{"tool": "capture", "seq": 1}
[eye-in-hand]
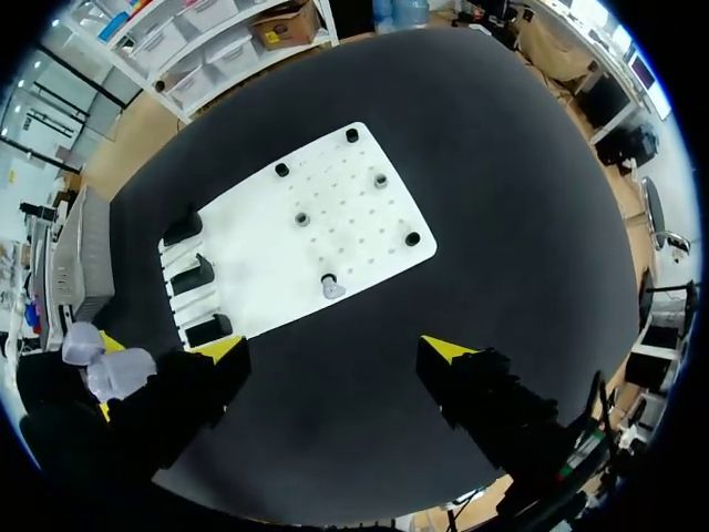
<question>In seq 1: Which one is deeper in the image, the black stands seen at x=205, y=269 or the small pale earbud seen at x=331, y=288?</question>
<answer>The black stands</answer>
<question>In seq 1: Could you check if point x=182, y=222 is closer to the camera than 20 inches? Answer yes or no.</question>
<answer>Yes</answer>
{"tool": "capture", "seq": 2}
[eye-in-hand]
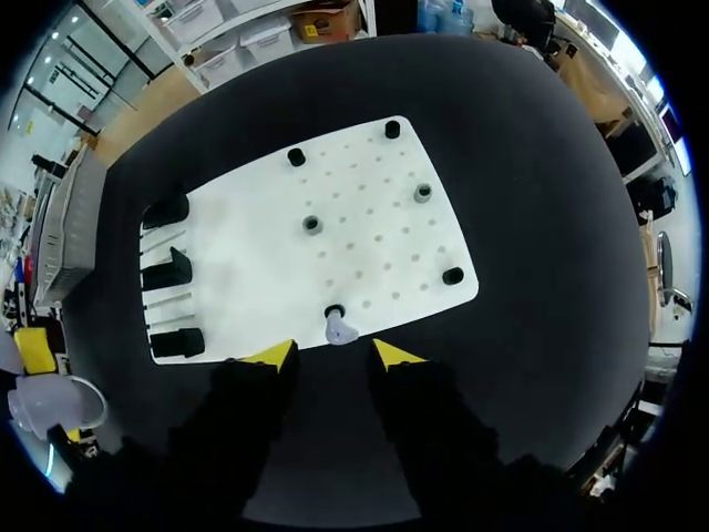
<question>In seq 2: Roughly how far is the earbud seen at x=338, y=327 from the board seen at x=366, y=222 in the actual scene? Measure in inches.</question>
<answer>3 inches</answer>
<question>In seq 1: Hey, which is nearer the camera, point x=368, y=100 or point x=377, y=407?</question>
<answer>Point x=377, y=407</answer>
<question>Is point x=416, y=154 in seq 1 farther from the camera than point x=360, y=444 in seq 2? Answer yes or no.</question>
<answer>Yes</answer>
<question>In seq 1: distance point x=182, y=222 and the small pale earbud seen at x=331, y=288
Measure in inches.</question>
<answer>7 inches</answer>
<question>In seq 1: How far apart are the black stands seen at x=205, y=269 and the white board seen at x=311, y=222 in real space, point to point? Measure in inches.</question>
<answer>5 inches</answer>
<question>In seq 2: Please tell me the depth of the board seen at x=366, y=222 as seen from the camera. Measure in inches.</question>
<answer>6 inches</answer>
